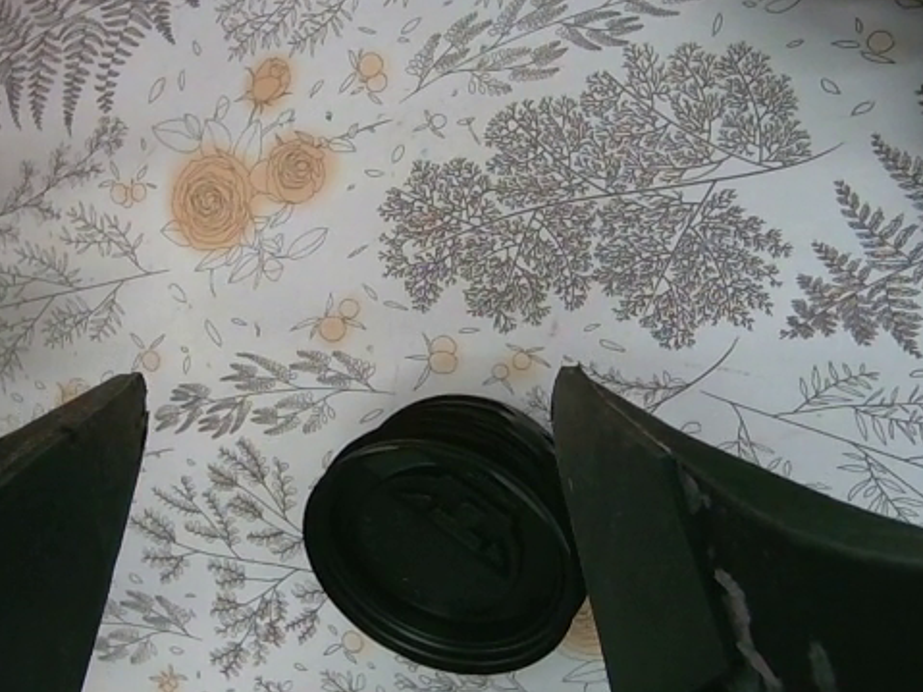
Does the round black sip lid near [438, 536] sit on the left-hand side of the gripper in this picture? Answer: no
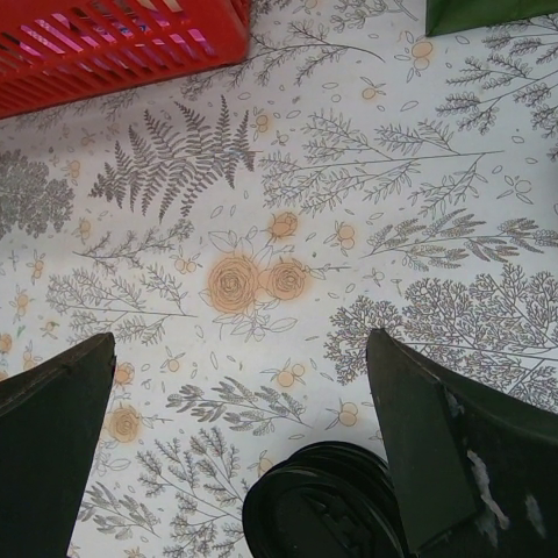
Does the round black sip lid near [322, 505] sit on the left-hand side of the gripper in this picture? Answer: no
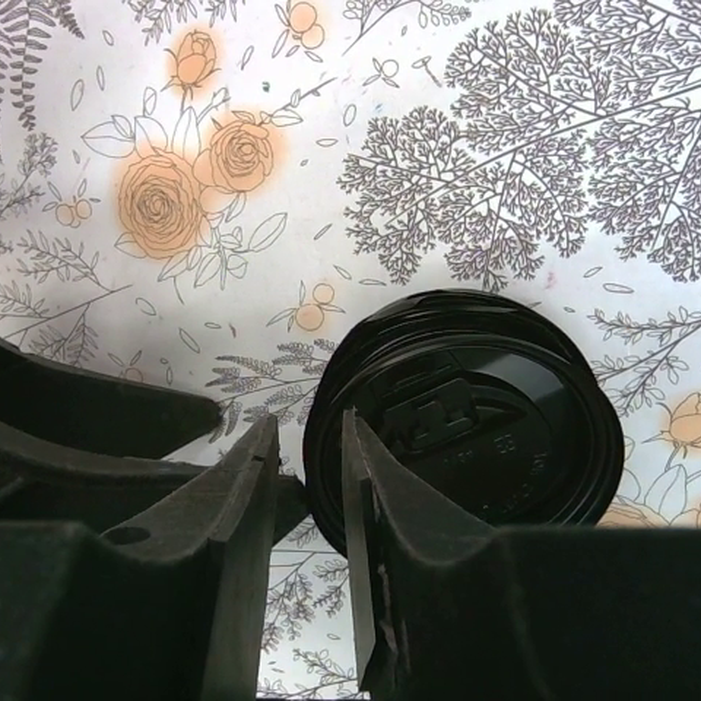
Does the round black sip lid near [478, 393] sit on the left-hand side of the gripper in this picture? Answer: no
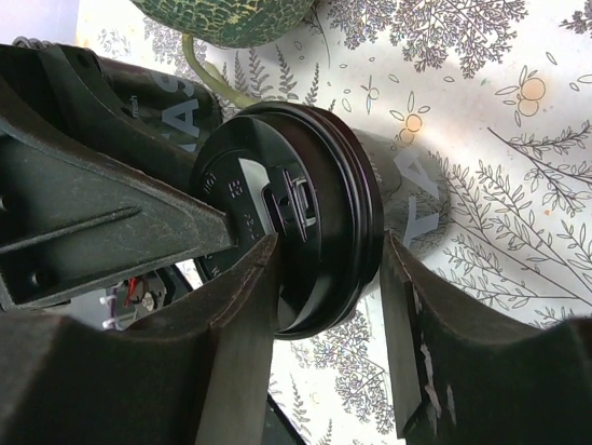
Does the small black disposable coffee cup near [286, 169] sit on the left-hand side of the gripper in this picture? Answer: yes
